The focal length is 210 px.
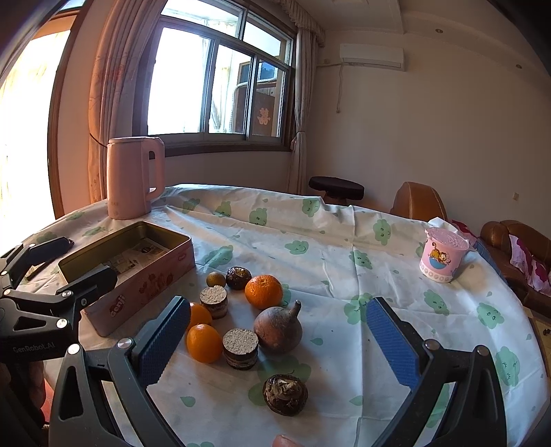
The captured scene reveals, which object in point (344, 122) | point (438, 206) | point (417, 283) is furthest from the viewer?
point (344, 122)

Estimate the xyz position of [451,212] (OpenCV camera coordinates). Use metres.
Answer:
(1.989, -0.280, 1.811)

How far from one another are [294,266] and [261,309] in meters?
0.115

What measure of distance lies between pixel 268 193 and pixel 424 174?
2232mm

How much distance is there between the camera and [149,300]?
23.1 centimetres

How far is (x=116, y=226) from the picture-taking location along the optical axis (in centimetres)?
41.1

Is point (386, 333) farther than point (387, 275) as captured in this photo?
No

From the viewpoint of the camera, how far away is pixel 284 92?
2.006m

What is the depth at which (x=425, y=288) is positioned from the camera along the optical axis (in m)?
0.303

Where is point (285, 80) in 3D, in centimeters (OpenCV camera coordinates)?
(8.9, -179.5, 193.1)

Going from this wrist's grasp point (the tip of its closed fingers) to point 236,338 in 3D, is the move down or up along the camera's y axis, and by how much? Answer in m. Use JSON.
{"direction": "down", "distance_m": 0.057}

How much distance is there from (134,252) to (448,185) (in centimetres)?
266.8

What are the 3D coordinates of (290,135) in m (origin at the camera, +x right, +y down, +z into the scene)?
(0.151, -1.182, 2.270)

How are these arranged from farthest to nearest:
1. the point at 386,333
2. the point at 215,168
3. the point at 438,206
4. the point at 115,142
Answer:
1. the point at 215,168
2. the point at 438,206
3. the point at 115,142
4. the point at 386,333

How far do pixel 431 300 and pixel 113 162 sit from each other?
0.747 m

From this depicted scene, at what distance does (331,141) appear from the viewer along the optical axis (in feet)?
7.715

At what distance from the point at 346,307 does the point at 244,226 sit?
28.9 centimetres

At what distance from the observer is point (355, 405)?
135mm

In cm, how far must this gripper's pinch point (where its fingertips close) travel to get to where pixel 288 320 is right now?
7.2

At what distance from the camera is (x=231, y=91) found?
151.9 centimetres

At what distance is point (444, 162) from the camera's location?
1.691 meters

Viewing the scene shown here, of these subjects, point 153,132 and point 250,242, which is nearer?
point 250,242

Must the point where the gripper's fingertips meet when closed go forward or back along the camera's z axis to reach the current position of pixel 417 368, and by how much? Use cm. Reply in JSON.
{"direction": "back", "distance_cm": 7.5}

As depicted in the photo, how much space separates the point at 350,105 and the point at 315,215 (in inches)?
91.97

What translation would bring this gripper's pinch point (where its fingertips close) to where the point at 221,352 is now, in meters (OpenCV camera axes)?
(-0.054, 0.073, 0.044)

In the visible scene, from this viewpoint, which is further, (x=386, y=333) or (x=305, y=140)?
(x=305, y=140)

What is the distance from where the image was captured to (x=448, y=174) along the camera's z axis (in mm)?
1710
